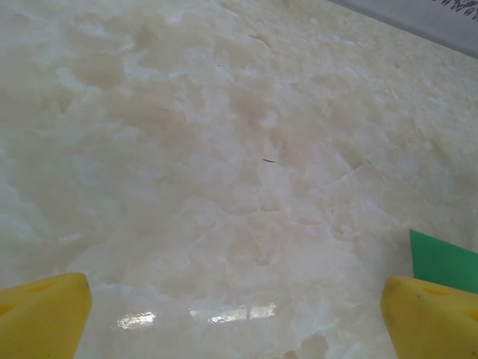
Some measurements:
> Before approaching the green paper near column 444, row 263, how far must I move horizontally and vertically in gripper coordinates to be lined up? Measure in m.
right: 0.224 metres, down: 0.144 metres
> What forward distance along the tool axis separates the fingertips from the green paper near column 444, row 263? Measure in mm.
175 millimetres
